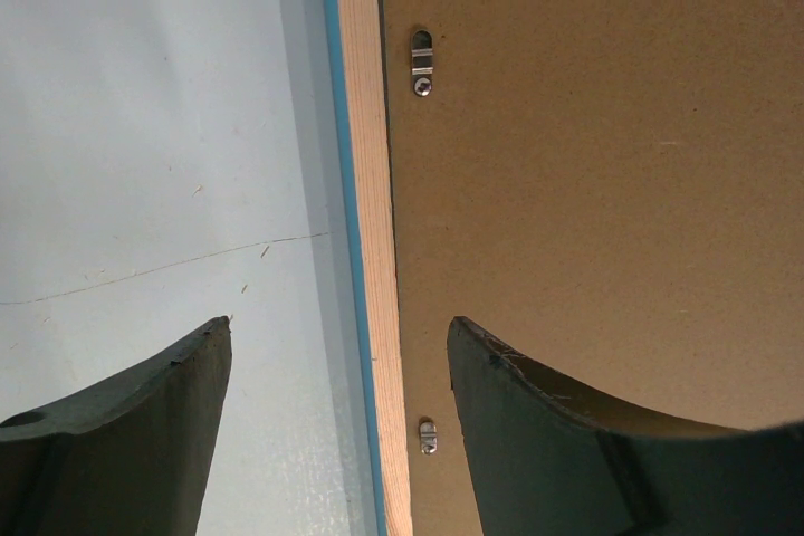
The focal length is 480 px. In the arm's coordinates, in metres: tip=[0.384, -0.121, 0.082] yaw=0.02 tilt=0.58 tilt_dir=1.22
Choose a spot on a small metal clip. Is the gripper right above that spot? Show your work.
Small metal clip: at (420, 38)
Spot straight below the gripper: (303, 261)
Offset right in the picture ≈ 0.049 m
Offset up in the picture ≈ 0.091 m
Picture right, in the arm's axes = (cos(yaw), sin(yaw)) = (cos(0.02), sin(0.02)) = (1.000, 0.020)
Picture up, in the arm's axes = (-sin(yaw), cos(yaw)) = (-0.020, 1.000)
Move = offset right * picture right + offset up * picture up = 0.049 * (1.000, 0.020) + 0.091 * (-0.020, 1.000) = (0.047, 0.092) m
Target = tip + move = (0.384, -0.121) + (0.047, 0.092) = (0.431, -0.029) m
Length of the move = sqrt(0.047^2 + 0.092^2) = 0.103 m
Lined up (within 0.02 m)? 0.103 >= 0.02, so no
